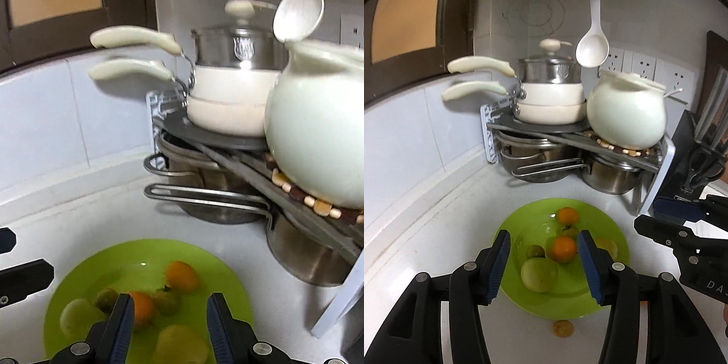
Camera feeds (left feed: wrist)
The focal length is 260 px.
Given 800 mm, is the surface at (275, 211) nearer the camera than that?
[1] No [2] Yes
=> [2] Yes
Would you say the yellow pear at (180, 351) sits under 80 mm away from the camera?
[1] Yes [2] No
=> [2] No
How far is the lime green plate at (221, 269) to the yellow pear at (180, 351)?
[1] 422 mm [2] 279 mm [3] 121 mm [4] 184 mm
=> [3] 121 mm
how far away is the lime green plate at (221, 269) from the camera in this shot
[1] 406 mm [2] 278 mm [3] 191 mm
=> [2] 278 mm
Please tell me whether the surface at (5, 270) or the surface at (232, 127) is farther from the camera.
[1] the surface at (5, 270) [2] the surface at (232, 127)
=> [2] the surface at (232, 127)
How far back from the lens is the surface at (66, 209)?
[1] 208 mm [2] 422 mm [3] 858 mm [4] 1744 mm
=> [2] 422 mm
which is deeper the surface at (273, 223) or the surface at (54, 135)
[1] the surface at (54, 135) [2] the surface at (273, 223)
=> [1] the surface at (54, 135)
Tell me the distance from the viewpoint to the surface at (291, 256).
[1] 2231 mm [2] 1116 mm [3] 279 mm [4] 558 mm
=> [3] 279 mm
